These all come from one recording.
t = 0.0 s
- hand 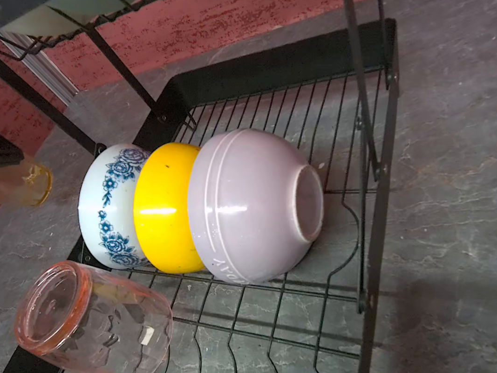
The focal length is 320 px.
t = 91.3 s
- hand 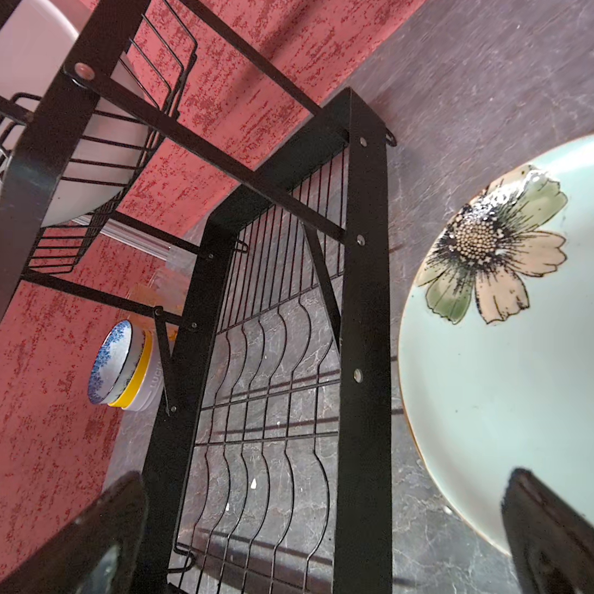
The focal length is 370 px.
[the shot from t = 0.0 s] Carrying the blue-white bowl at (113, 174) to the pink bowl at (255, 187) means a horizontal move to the right in the frame.
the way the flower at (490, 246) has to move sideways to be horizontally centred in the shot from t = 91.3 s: left.
